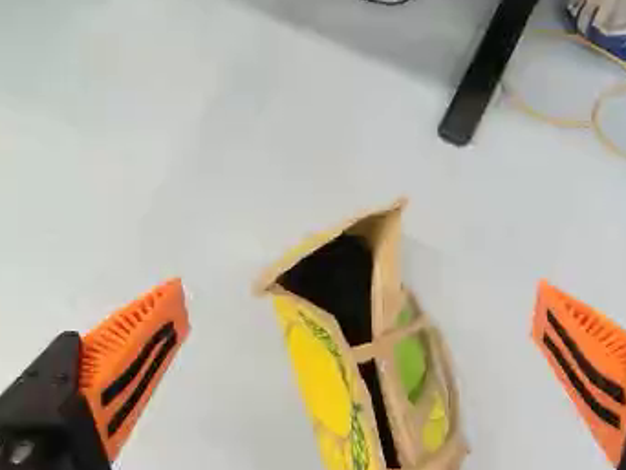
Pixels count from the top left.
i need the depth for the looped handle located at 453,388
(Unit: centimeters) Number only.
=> 63.1
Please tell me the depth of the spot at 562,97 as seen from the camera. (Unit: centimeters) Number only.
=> 80.2
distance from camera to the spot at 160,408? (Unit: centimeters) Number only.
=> 80.5
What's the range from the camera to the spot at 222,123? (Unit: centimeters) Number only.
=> 86.7
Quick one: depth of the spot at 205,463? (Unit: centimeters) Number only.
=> 79.6
